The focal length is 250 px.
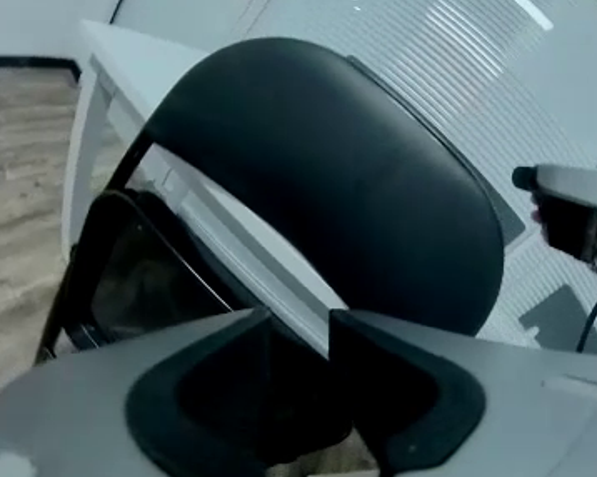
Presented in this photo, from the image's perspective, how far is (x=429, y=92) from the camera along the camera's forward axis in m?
0.599

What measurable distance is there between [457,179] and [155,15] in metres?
1.390

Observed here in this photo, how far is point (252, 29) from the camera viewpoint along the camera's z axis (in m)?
0.684

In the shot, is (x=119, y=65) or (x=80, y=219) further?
(x=80, y=219)

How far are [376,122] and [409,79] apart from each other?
1.978ft

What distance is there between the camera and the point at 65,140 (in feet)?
2.866

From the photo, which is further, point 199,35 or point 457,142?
point 199,35

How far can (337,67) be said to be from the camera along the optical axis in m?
0.190

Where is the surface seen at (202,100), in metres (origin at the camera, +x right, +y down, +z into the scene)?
(-0.094, -0.130, 0.210)

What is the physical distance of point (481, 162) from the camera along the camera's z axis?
628 mm

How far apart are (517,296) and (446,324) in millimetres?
820

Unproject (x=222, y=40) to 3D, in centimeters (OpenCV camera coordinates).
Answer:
(-29.0, -72.7, 73.5)

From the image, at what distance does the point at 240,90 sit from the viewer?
199 millimetres

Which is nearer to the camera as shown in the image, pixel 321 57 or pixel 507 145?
pixel 321 57

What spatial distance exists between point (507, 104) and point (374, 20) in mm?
471

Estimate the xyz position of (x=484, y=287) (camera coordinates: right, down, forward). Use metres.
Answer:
(0.181, 0.055, 0.218)

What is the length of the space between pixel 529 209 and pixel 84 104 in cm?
119.1

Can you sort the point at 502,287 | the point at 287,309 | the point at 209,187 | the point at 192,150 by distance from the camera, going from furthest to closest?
the point at 287,309, the point at 502,287, the point at 209,187, the point at 192,150

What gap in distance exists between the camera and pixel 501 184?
2.067 feet

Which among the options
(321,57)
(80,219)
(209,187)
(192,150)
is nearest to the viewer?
(321,57)

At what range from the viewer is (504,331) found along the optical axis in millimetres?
774

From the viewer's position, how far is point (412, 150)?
0.194 meters

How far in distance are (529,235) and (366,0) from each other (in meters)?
0.911
